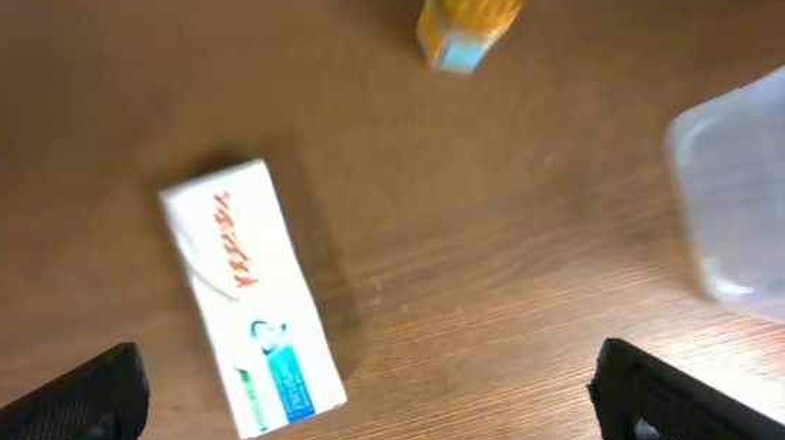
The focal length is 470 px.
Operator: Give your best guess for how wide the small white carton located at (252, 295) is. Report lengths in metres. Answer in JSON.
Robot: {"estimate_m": 0.051}
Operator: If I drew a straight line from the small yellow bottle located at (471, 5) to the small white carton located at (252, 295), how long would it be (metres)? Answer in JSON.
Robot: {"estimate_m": 0.165}
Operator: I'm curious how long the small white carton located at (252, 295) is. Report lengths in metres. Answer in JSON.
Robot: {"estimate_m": 0.122}
